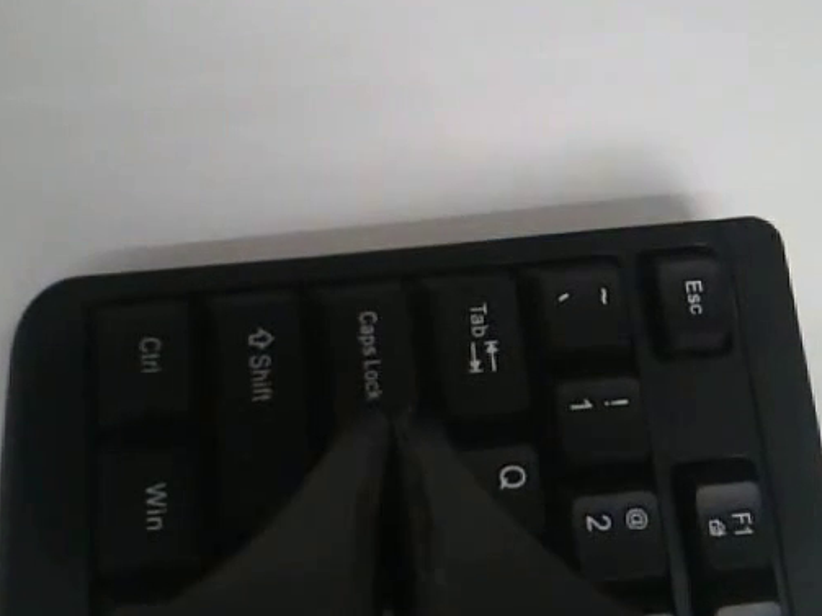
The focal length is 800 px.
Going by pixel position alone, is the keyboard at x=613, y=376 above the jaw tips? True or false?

true

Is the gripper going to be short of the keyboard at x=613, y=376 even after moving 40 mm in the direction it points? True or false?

false

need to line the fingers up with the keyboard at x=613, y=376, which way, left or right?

right

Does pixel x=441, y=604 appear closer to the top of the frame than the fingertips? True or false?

false

